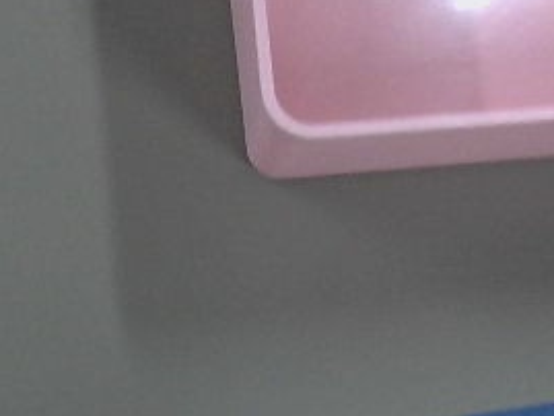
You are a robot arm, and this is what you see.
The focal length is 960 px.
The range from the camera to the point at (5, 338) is 0.361 m.
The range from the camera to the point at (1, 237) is 0.368 m.
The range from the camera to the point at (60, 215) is 0.373 m.
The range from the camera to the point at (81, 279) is 0.370 m.
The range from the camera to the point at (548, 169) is 0.407 m.
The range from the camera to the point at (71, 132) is 0.380 m.
